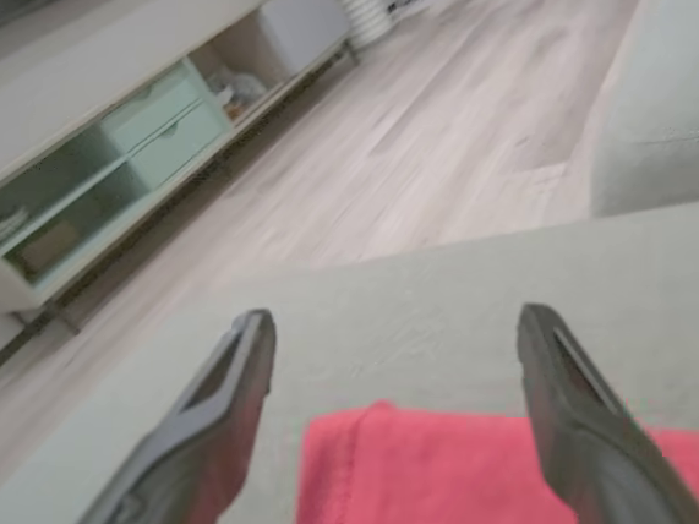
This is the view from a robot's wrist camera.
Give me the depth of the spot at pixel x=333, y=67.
3.29 m

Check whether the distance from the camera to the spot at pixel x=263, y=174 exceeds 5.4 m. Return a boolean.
False

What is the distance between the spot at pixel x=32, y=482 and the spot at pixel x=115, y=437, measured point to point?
0.08 m

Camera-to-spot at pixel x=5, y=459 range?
1.50 m

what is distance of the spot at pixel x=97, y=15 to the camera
2.45 m

